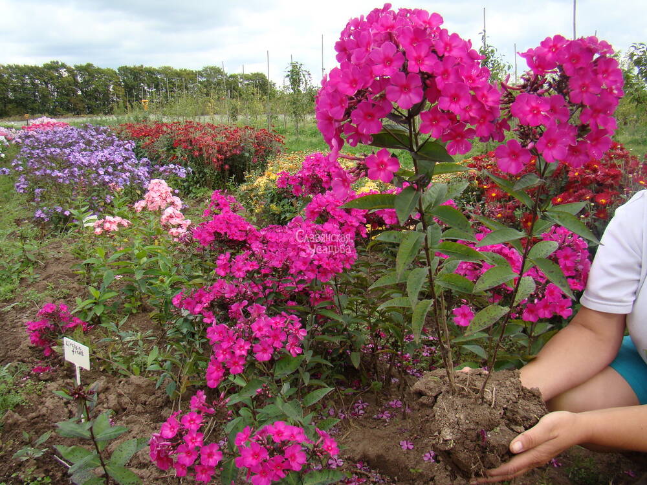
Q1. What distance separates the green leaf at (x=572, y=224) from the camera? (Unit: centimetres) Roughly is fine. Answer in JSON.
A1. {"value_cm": 73}

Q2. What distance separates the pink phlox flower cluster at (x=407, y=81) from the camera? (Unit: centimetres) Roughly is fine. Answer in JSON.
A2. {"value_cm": 67}

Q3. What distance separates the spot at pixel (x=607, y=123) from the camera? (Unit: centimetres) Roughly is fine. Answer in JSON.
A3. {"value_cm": 68}

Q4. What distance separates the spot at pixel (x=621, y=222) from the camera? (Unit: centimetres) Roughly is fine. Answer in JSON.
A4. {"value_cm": 90}

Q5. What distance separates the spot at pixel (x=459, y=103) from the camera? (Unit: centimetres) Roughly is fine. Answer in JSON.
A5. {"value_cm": 68}

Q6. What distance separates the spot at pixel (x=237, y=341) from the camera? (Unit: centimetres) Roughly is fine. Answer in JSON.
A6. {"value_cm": 91}

